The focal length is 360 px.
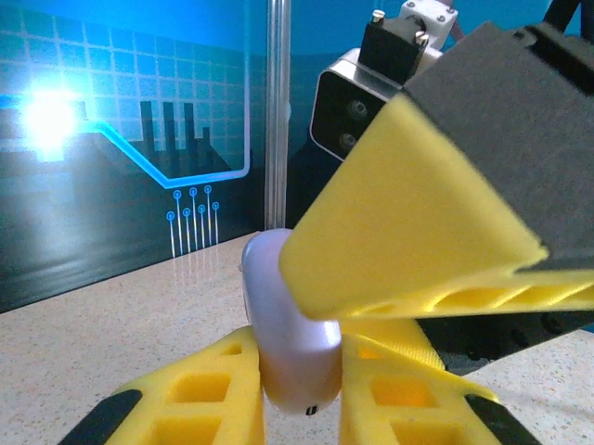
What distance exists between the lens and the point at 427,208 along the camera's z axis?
0.05 m

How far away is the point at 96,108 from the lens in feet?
1.81

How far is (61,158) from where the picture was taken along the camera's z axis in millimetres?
529

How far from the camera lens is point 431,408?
0.06m

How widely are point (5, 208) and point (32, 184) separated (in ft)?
0.15

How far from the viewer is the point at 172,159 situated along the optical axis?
67.4 cm

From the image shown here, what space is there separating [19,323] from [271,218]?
1.774 feet

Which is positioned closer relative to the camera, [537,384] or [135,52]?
[537,384]

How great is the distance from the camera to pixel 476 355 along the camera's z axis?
0.14 meters

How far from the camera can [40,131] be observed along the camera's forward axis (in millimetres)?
501

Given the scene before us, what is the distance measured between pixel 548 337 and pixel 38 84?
2.023 feet

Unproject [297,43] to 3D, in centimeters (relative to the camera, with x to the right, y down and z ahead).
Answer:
(0.1, -39.1, 78.4)

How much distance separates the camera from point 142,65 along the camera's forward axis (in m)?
0.59

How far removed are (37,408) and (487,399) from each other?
1.421 feet

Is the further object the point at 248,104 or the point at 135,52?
the point at 248,104

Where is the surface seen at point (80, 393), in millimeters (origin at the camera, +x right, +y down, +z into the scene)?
(-223, 177, 368)

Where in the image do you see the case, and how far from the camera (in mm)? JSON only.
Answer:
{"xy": [286, 324], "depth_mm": 77}

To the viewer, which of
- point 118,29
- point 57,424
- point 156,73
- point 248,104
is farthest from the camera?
point 248,104
